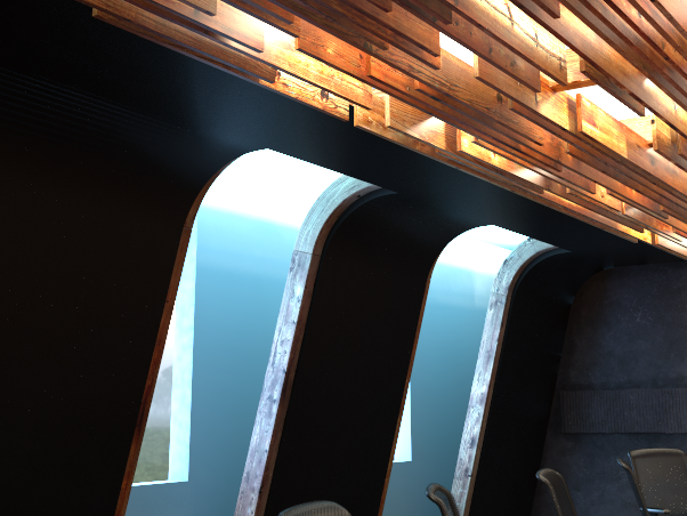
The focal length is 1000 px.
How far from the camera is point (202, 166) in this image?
5.93m

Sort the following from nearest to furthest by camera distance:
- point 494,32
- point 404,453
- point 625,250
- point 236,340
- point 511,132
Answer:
point 494,32 < point 511,132 < point 236,340 < point 625,250 < point 404,453

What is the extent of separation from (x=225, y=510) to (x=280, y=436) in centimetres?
109

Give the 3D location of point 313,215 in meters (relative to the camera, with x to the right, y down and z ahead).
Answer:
(-0.22, -0.32, 7.33)

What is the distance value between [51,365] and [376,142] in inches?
84.7

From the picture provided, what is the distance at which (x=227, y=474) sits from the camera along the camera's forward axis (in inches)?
320

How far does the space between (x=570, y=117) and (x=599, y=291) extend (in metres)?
6.40

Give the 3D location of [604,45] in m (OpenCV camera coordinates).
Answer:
(1.11, -0.90, 4.14)

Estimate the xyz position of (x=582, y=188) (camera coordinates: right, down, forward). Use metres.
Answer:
(1.54, -0.44, 6.38)

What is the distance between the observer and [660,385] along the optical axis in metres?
10.7

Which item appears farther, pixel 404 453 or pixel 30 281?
pixel 404 453

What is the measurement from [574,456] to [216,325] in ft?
16.1

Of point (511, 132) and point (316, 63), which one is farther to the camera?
point (511, 132)

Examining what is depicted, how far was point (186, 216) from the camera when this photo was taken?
6136mm

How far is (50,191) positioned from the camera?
531 cm

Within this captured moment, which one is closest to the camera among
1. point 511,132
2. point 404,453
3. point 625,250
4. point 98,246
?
point 511,132

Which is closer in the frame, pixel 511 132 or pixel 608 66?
pixel 608 66

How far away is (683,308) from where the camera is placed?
34.9ft

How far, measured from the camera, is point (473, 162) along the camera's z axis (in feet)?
18.6

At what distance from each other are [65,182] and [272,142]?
45.3 inches

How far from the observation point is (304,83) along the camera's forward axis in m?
4.58

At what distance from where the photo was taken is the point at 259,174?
875cm

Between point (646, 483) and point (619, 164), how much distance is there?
3183mm
